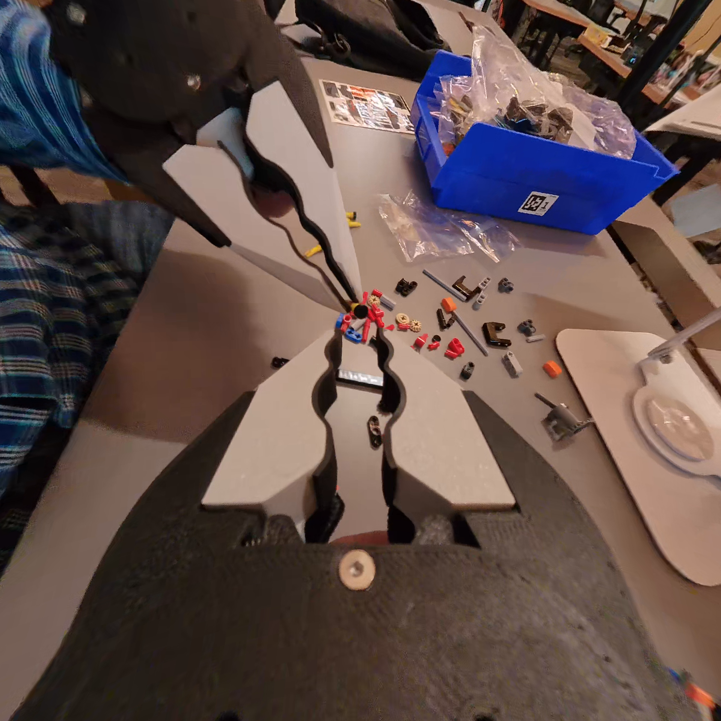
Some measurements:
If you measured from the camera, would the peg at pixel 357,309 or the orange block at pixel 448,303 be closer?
peg
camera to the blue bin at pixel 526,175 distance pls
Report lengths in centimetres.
36.7
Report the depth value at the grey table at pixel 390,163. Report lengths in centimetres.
44.1
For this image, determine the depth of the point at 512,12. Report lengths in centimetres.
355.1
